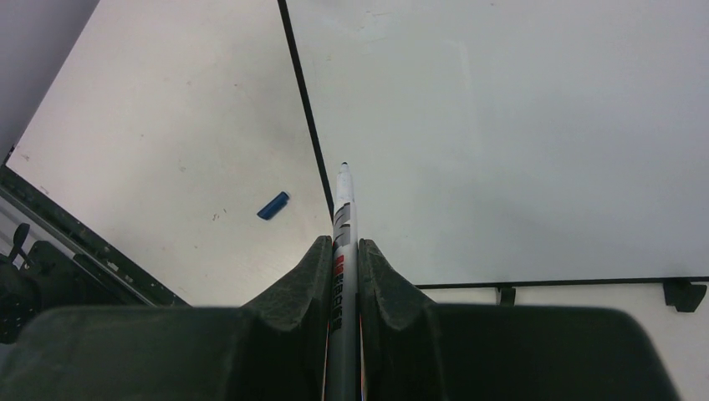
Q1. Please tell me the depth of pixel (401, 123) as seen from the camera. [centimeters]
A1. 30.4 centimeters

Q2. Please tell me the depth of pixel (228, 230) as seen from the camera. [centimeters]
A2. 44.9 centimeters

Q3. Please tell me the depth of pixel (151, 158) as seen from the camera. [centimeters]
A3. 49.2 centimeters

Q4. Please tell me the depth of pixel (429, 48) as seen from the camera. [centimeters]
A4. 27.7 centimeters

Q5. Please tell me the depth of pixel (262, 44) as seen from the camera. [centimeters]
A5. 47.6 centimeters

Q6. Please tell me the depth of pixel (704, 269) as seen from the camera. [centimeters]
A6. 30.5 centimeters

